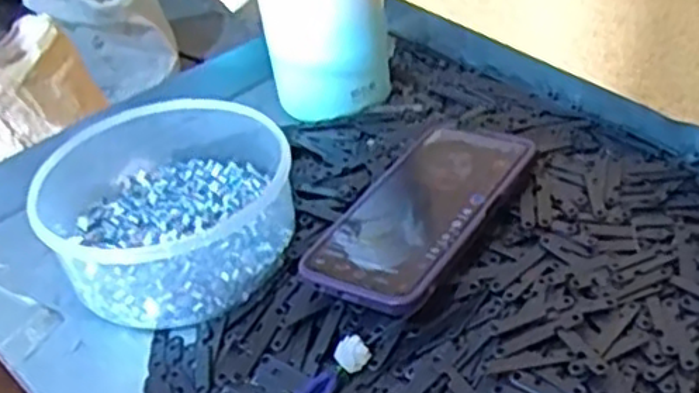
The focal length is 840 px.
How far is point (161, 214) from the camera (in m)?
0.51
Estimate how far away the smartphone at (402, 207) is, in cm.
51.6
